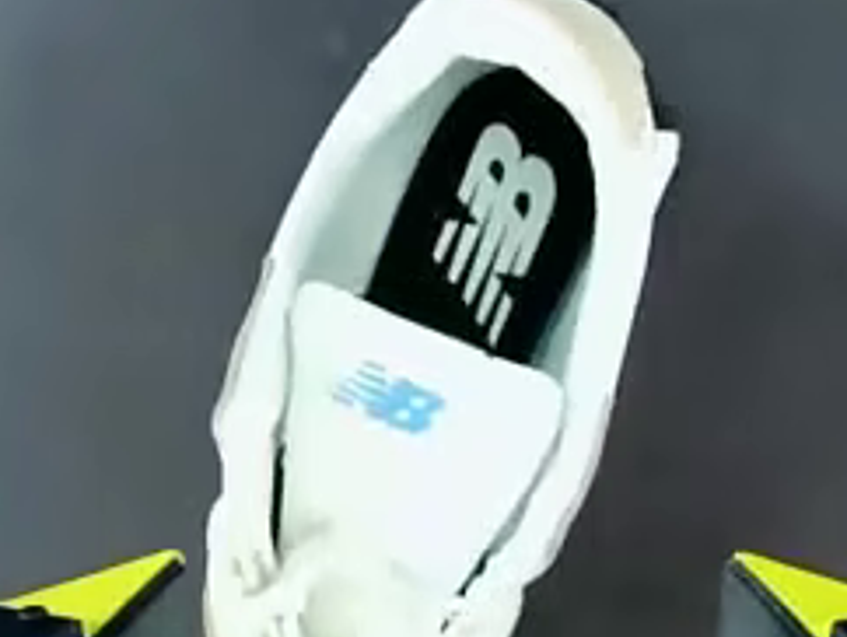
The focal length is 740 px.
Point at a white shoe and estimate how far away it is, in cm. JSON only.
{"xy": [421, 376], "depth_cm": 16.9}
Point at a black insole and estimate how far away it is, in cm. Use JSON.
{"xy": [484, 250], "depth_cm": 21.4}
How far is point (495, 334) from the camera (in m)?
0.213
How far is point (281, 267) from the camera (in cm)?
17.8
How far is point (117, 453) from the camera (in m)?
0.283
